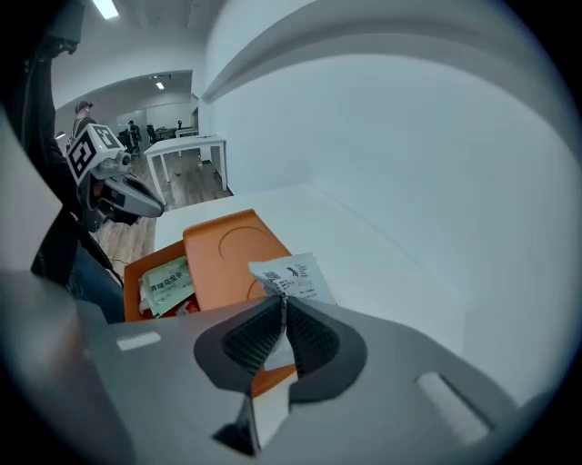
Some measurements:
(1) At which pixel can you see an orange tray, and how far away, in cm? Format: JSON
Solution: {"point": [223, 245], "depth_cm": 20.2}
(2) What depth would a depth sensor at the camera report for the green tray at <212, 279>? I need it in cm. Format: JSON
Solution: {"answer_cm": null}
